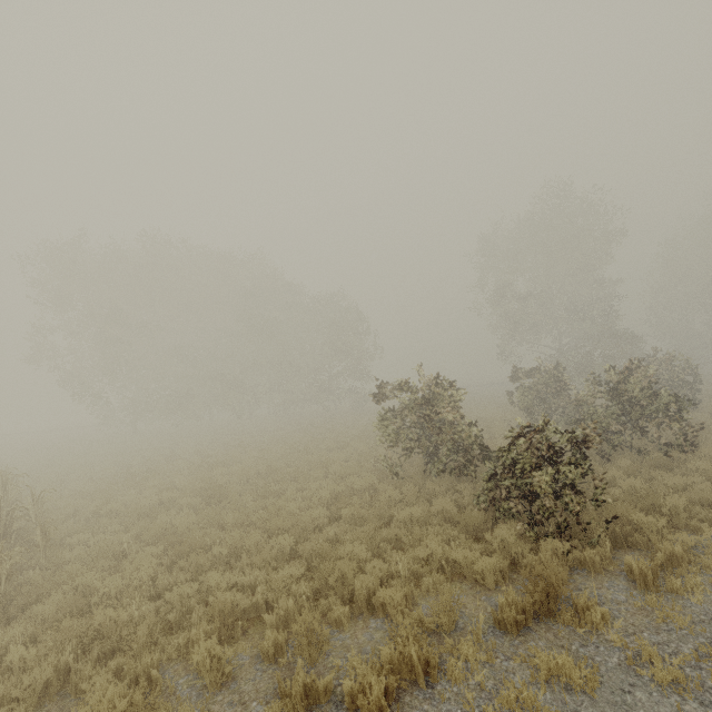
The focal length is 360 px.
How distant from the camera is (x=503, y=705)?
3.81m

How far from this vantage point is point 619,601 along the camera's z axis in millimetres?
5297

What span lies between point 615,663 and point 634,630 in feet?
2.51

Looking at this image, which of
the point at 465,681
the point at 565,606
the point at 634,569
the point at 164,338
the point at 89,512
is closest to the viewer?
the point at 465,681

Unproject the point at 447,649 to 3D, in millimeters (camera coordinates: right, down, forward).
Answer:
(1195, 3818, 4637)

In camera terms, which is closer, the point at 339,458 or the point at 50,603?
the point at 50,603

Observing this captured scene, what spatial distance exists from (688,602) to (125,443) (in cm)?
3090

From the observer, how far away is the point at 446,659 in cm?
439

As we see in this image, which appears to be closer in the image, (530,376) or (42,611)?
(42,611)

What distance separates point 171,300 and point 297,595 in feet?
99.9

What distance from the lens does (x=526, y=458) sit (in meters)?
7.09

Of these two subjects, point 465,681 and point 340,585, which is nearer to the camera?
point 465,681

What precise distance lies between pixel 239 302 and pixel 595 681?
3191cm

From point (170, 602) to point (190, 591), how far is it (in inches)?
20.9

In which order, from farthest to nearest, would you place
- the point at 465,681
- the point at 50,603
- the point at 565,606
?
the point at 50,603 → the point at 565,606 → the point at 465,681

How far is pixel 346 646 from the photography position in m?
4.94

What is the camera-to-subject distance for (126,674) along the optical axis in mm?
4777

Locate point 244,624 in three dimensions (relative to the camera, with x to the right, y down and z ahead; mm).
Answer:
(-1848, 4440, 5883)

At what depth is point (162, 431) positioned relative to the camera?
3288cm

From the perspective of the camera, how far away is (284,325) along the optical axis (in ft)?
100

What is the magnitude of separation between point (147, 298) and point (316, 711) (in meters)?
32.5
